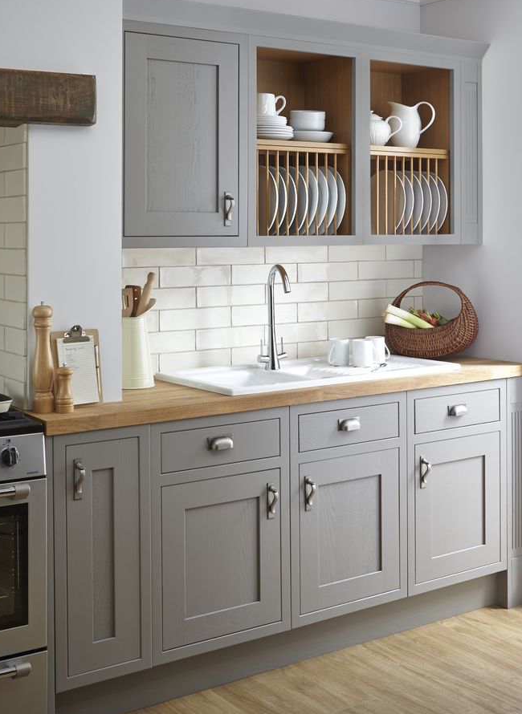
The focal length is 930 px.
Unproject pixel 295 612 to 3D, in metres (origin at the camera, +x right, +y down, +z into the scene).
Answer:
(0.12, 0.91, 3.30)

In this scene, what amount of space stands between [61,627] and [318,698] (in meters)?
0.93

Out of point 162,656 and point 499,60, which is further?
point 499,60

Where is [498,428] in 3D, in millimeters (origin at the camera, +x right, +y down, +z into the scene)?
(985, 298, 3859)

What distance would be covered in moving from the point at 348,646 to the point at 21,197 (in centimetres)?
204

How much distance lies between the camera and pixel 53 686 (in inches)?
110

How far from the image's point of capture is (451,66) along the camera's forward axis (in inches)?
156

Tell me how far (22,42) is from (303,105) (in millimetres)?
1482

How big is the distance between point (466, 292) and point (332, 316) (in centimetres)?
62

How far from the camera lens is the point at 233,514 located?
3.13m

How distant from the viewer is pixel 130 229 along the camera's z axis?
318 cm

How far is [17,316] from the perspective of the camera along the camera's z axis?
2893mm

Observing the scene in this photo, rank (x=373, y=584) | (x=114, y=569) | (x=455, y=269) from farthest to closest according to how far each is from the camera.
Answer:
(x=455, y=269), (x=373, y=584), (x=114, y=569)

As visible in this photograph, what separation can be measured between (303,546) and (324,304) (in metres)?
1.23

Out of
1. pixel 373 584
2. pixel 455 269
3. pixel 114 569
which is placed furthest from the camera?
pixel 455 269

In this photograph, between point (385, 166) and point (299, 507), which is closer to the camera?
point (299, 507)

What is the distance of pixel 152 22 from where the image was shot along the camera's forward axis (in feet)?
10.4

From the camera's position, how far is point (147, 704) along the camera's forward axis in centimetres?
308

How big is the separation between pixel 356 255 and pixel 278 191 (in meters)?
0.77

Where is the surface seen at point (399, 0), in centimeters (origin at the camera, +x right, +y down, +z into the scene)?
(63, -162, 420)

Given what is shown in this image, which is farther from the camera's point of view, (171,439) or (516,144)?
(516,144)

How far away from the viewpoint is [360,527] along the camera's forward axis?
3.46 meters

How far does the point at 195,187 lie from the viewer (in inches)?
130
